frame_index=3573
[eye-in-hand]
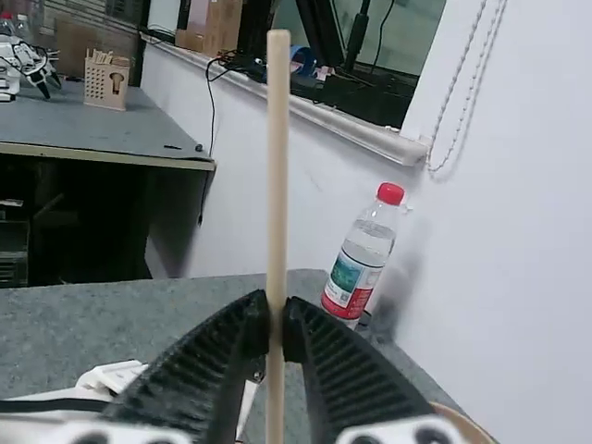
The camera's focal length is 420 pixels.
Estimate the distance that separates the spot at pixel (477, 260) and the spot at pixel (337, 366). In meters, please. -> 0.447
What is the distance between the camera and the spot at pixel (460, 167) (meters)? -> 0.512
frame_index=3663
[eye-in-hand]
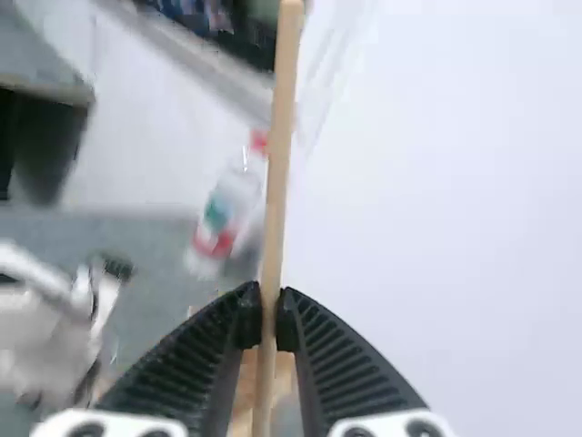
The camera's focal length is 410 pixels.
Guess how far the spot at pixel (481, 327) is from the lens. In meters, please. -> 0.448
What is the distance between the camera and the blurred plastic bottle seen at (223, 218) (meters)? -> 0.588
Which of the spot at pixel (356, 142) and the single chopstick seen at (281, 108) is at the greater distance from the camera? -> spot at pixel (356, 142)
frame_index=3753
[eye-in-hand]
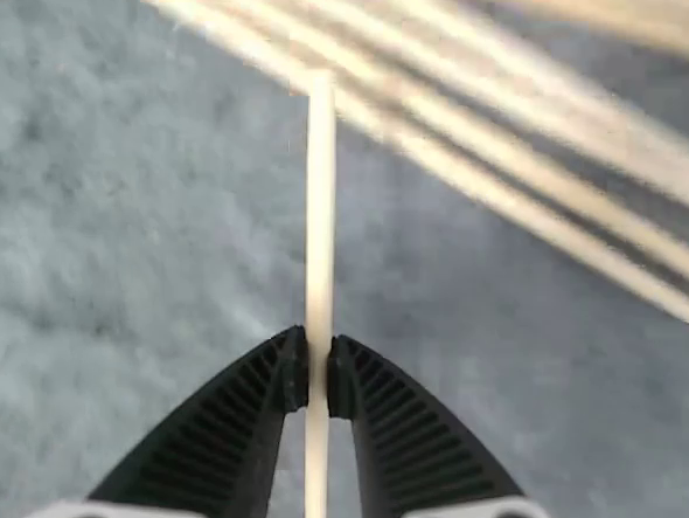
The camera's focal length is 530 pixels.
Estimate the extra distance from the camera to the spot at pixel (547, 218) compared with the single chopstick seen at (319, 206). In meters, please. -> 0.029
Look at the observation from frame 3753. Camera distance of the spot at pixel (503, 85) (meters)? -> 0.138
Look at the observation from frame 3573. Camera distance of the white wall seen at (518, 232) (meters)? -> 0.451
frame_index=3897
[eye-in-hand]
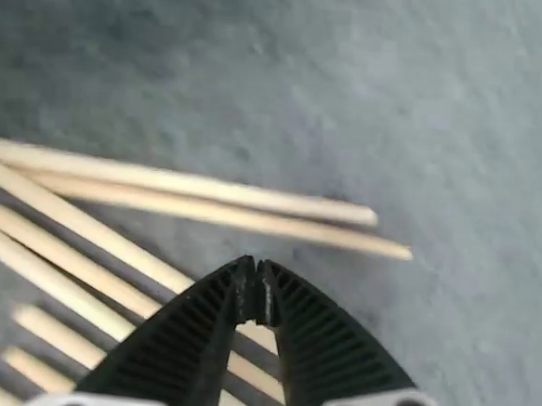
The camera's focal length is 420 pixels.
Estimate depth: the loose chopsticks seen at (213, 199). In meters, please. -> 0.149
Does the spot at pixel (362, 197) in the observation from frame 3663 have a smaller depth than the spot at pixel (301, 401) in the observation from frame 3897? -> no
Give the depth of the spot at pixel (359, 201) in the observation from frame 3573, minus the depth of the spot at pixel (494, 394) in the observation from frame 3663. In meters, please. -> 0.204
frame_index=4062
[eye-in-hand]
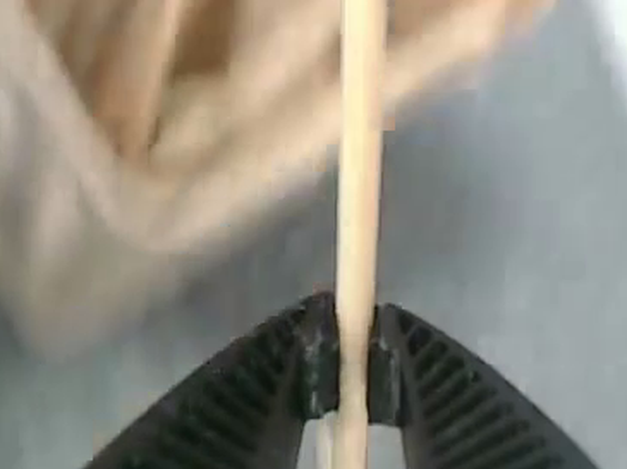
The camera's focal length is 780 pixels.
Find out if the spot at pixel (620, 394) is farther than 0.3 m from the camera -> yes
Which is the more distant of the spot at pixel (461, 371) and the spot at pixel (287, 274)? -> spot at pixel (287, 274)
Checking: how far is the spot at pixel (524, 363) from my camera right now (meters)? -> 0.401
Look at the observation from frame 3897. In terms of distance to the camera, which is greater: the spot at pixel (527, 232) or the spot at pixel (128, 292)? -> spot at pixel (527, 232)
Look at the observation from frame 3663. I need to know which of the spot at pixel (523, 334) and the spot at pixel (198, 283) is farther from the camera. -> spot at pixel (198, 283)
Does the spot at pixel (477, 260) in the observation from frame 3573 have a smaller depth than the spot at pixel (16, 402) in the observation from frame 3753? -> no
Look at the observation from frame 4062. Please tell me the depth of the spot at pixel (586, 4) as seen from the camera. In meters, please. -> 0.457
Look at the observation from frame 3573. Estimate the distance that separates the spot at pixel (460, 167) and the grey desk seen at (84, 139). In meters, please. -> 0.952
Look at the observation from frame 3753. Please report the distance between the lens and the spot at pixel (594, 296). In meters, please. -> 0.161
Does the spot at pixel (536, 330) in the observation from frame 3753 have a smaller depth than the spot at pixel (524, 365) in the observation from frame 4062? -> yes
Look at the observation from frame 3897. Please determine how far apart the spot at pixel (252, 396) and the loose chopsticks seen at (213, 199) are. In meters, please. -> 0.076
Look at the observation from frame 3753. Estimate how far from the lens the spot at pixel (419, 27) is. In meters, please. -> 0.132
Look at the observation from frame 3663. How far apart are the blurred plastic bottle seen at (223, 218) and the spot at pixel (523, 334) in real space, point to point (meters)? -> 0.388
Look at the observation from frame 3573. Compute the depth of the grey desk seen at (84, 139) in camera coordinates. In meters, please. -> 1.093
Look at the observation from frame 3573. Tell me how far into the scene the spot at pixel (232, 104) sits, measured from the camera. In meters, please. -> 0.999
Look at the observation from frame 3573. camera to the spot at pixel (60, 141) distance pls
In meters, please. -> 1.050
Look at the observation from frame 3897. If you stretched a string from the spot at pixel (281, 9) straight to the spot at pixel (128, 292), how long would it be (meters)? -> 0.114
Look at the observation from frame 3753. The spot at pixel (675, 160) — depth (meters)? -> 0.150
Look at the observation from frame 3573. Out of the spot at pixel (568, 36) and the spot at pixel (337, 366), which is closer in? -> spot at pixel (337, 366)
